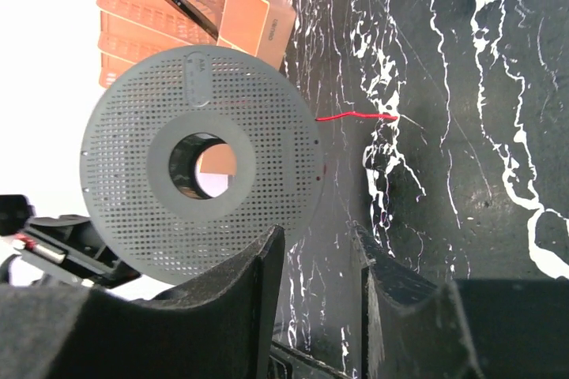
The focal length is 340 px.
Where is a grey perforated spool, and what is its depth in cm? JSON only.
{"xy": [202, 90], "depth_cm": 27.5}
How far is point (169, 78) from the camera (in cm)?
27.2
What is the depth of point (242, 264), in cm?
9.6
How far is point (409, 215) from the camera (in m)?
0.27
